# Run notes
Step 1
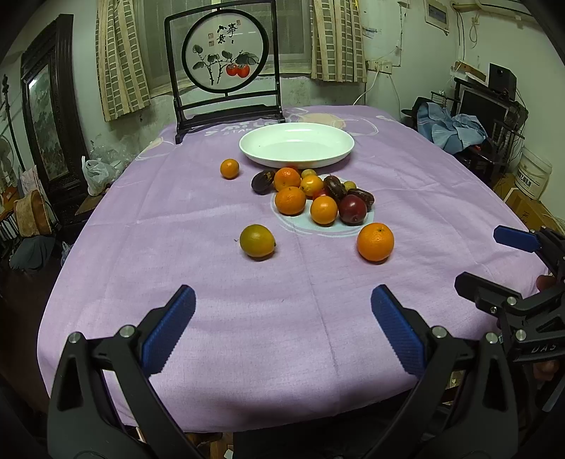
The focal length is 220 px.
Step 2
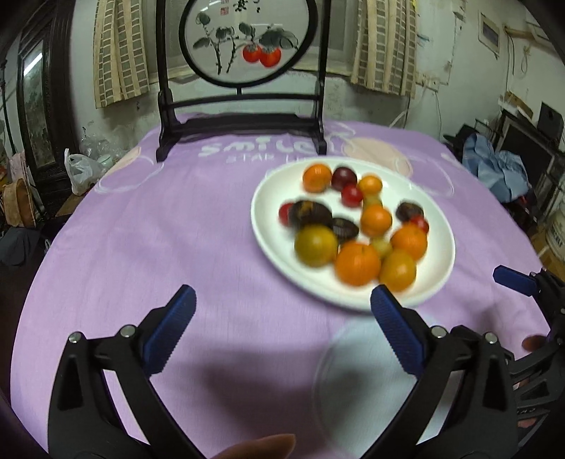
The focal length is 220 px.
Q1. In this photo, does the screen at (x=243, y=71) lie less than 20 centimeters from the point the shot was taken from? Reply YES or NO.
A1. NO.

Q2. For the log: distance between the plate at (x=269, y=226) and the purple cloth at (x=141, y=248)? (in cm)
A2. Roughly 15.7 centimeters.

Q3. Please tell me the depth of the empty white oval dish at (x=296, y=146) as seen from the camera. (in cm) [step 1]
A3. Roughly 48.8 centimeters.

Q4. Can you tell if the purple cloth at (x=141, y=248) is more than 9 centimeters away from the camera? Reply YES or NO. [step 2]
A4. YES.

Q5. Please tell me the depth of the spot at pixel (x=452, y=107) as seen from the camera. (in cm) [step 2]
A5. Roughly 88.8 centimeters.

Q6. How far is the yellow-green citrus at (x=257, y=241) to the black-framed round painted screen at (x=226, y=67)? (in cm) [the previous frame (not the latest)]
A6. Roughly 60.8 centimeters.

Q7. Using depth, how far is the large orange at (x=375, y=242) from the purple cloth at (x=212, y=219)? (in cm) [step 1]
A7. Roughly 22.6 centimeters.

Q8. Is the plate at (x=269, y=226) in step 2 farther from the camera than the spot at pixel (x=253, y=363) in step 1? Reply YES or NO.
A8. YES.

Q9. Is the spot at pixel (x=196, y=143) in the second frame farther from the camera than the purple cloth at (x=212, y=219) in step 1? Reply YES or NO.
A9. YES.

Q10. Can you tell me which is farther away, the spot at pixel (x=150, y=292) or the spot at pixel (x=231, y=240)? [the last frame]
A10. The spot at pixel (x=231, y=240).

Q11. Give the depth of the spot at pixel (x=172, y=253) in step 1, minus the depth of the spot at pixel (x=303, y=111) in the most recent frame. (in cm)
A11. -72.5 centimeters.

